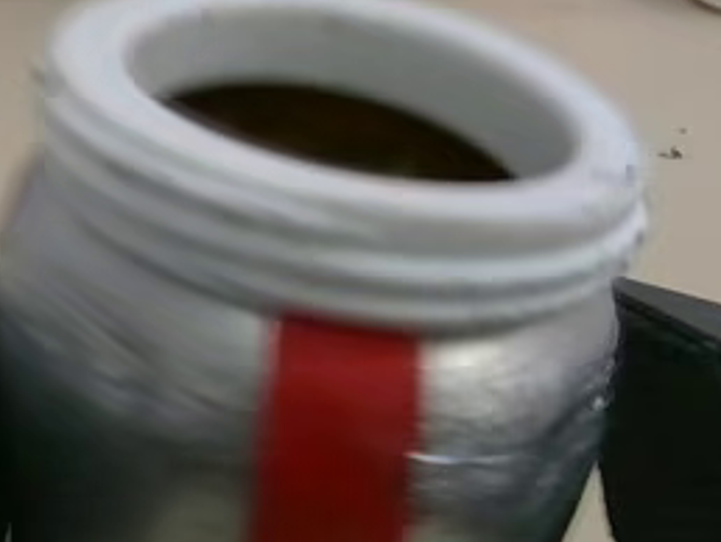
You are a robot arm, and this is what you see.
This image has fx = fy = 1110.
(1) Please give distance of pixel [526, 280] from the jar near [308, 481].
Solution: around 17 mm
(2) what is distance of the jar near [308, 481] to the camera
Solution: around 65 mm
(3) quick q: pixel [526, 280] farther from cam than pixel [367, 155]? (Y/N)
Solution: N
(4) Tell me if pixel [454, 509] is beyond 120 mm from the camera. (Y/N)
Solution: N
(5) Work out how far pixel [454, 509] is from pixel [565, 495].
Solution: around 11 mm
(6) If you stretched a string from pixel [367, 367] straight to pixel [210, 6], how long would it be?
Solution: around 33 mm
